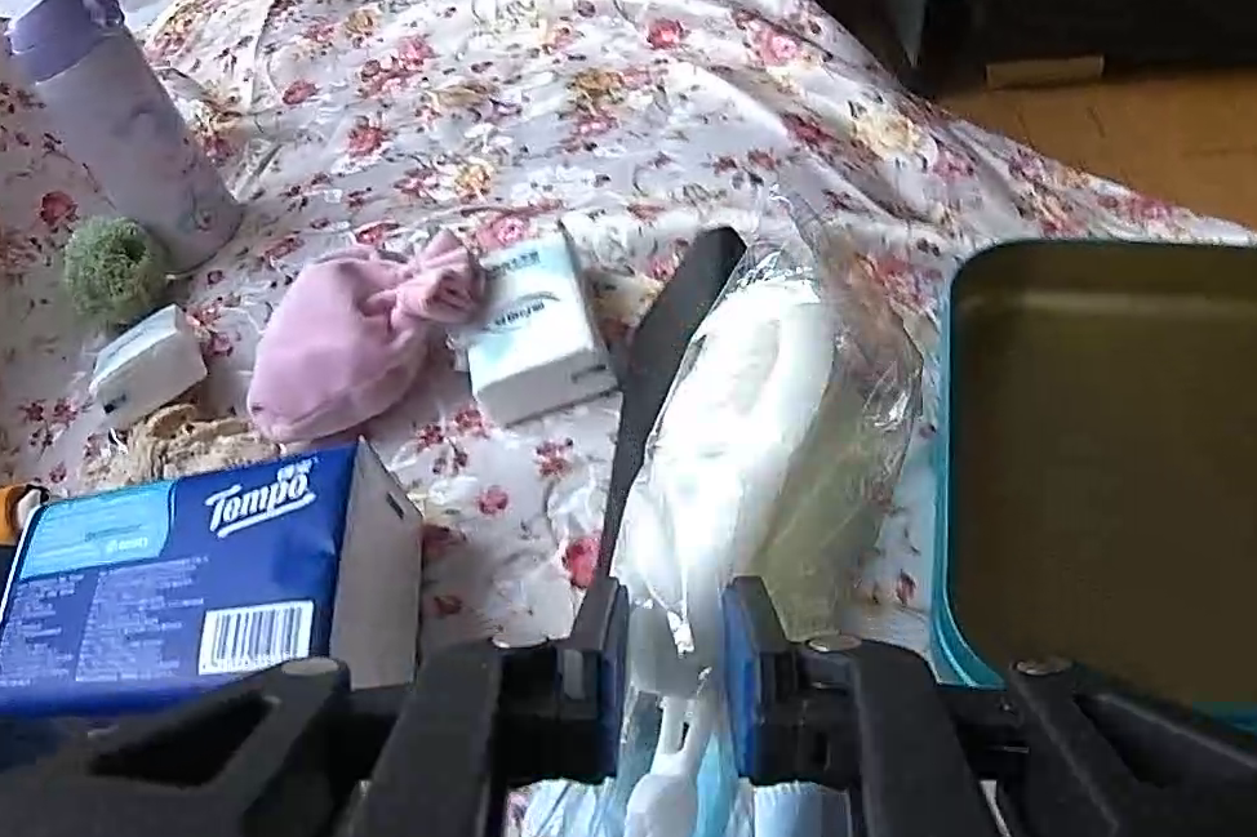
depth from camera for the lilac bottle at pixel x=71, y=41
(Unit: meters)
I'd estimate 0.397 m.
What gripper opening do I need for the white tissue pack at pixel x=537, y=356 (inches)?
Around 1.9 in across.
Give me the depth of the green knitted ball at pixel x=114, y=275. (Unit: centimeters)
Its depth is about 45.0 cm.
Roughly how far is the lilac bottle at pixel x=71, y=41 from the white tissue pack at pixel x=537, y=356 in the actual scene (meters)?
About 0.306 m apart.
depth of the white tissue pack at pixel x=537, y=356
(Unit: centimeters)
Maybe 35.0 cm.
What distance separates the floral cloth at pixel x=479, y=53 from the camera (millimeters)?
574 mm, roughly.
